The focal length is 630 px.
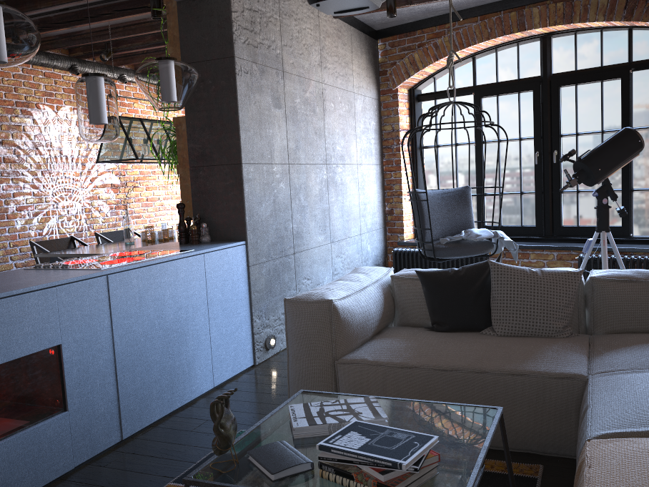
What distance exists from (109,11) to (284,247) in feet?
8.17

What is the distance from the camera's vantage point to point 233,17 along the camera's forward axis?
401 cm

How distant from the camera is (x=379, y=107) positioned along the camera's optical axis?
6.67 meters

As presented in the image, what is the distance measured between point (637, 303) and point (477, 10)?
3714 millimetres

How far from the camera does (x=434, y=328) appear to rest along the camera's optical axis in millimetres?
3304

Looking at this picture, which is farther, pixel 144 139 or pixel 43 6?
pixel 144 139

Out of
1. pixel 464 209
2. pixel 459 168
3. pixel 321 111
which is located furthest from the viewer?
pixel 459 168

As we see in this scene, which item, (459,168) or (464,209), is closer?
(464,209)

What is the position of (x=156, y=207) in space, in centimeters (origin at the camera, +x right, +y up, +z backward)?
(-212, 46, -802)

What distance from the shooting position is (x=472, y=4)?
581 cm

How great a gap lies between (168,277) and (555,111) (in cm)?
405

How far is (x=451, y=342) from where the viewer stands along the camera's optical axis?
3.04 meters

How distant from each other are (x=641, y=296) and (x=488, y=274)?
2.39 feet

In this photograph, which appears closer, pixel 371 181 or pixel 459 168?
pixel 371 181

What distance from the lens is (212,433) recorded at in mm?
3118

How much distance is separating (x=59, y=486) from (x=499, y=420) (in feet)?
5.97

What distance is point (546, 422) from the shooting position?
2618 millimetres

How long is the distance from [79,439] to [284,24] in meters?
3.19

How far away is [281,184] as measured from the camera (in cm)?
460

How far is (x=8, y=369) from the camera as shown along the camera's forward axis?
249cm

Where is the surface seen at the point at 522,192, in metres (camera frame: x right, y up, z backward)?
(1.90, 0.49, -6.09)

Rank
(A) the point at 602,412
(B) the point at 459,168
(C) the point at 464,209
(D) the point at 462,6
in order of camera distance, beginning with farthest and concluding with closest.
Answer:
1. (B) the point at 459,168
2. (D) the point at 462,6
3. (C) the point at 464,209
4. (A) the point at 602,412

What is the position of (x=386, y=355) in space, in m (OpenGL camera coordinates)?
(0.29, -0.52, -2.98)
